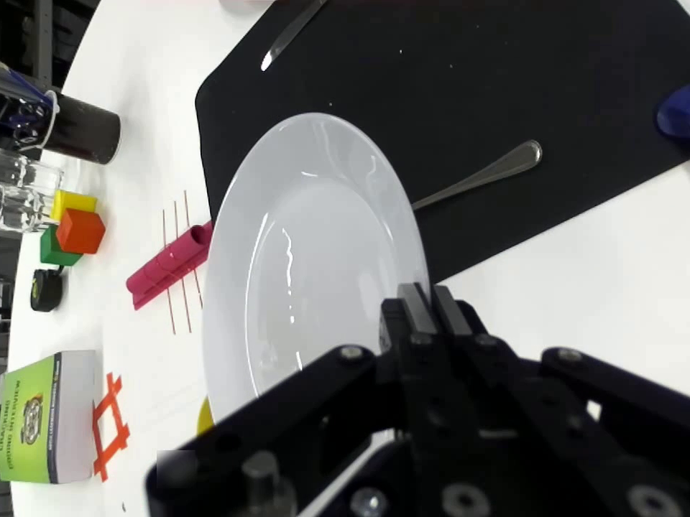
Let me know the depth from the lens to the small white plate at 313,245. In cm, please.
That's 24.6 cm.
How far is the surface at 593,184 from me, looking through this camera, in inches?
Maybe 11.6 in.
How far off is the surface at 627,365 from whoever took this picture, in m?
0.275 m, roughly.
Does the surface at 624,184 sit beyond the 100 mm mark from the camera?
yes
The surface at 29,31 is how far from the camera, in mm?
2329 mm.
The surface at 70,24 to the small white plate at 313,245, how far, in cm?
Approximately 333.3 cm.
